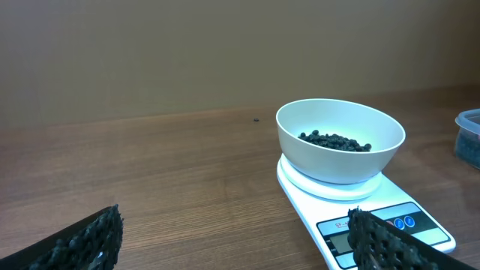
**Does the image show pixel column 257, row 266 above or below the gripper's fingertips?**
below

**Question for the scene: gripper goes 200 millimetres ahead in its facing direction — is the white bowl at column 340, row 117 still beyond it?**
yes

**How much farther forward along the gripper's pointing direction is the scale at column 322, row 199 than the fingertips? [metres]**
0.171

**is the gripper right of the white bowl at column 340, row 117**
no

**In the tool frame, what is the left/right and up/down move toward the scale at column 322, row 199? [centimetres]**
10.5 right and 13.7 down

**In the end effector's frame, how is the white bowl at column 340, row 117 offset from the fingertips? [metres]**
0.165 right, 0.077 down and 0.301 forward

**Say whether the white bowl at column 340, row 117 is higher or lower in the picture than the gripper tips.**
higher

